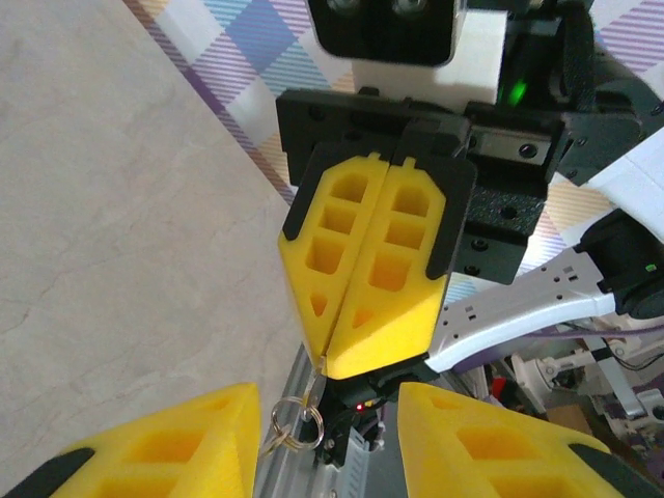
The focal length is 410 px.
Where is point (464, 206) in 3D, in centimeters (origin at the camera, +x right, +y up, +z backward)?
(3.9, 1.2, -11.6)

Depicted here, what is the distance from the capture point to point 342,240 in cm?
11.8

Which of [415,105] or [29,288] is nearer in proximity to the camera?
[415,105]

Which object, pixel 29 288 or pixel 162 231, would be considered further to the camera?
pixel 162 231

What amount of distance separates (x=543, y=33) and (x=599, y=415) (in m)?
3.635

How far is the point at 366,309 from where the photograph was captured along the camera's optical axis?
10.9 centimetres

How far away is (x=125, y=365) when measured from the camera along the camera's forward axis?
1.097ft

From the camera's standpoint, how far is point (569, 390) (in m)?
3.105

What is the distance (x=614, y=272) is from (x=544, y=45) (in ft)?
0.918

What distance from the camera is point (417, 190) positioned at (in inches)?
4.77

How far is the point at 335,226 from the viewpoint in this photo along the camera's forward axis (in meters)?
0.125

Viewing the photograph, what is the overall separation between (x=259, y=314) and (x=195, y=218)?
0.142m

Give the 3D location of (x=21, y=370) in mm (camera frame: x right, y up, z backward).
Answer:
(-208, -82, -275)

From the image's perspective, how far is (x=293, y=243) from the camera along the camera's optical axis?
12.0 centimetres

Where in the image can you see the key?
(317, 369)

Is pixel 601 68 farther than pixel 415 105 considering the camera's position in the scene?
Yes

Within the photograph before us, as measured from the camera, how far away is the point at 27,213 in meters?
0.331
